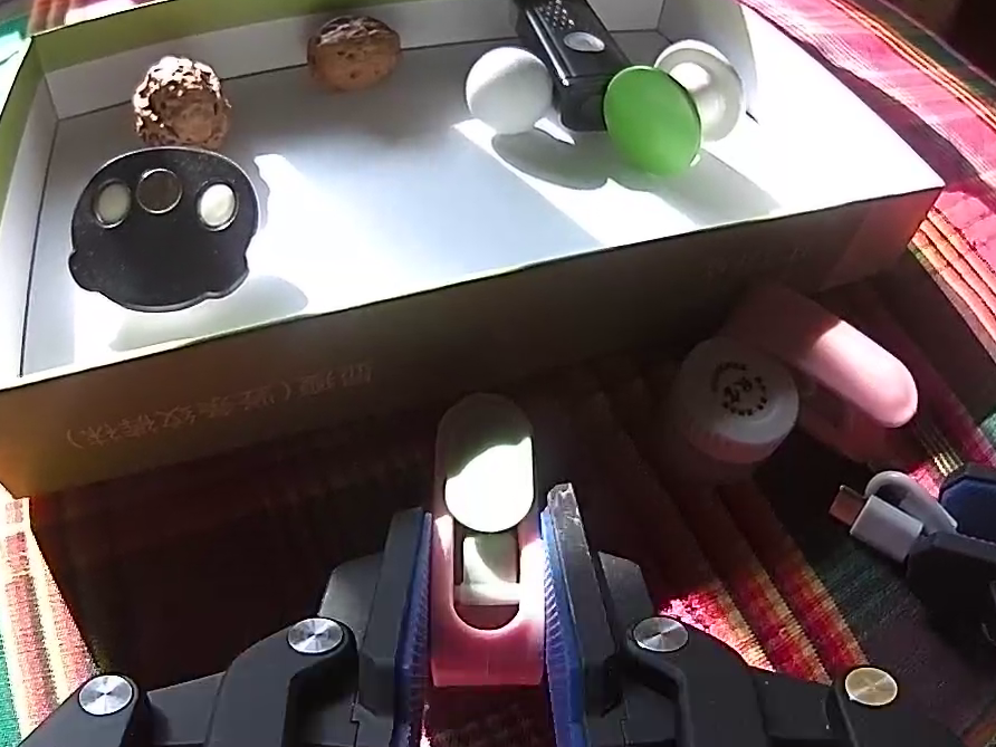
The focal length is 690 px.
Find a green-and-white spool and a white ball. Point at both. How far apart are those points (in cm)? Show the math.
Green-and-white spool: at (655, 116), depth ≈ 18.0 cm
White ball: at (506, 86), depth ≈ 18.8 cm
Gap across the image ≈ 4.2 cm
Depth gap = 18.8 - 18.0 = 0.8 cm
Total distance = sqrt(gap across the image^2 + depth gap^2) = sqrt(4.2^2 + 0.8^2) = 4.3 cm
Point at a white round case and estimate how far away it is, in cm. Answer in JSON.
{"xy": [734, 406], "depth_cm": 12.8}
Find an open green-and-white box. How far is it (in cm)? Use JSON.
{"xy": [372, 395], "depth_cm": 12.9}
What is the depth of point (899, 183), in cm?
16.9
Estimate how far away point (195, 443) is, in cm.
12.1
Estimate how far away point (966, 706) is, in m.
0.104
